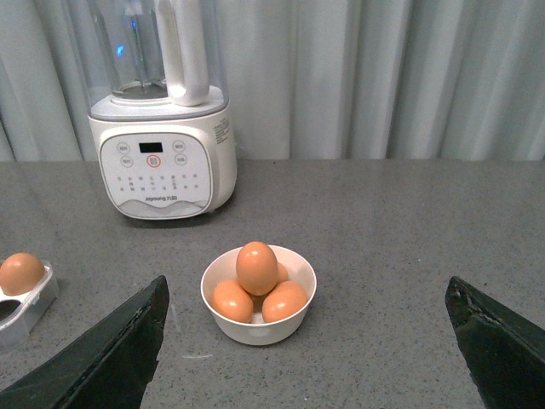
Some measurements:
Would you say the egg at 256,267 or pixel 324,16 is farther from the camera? pixel 324,16
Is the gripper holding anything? No, it's empty.
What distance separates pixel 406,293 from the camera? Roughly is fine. 40cm
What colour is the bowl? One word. White
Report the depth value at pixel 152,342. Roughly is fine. 9cm
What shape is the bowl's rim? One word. Round
